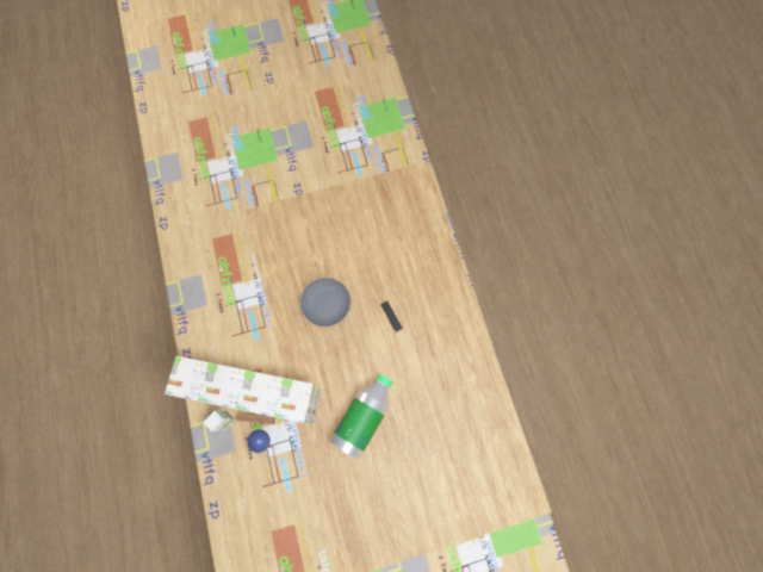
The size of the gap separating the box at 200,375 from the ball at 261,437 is 0.028 m.
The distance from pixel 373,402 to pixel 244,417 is 0.234 m.
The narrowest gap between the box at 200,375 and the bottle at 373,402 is 0.040 m.
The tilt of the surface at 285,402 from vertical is 90°.
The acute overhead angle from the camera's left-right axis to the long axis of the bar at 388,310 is 62°.
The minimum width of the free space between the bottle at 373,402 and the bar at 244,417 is 0.106 m.
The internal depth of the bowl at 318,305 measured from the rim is 0.021 m.
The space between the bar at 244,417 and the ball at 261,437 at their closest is 0.010 m.
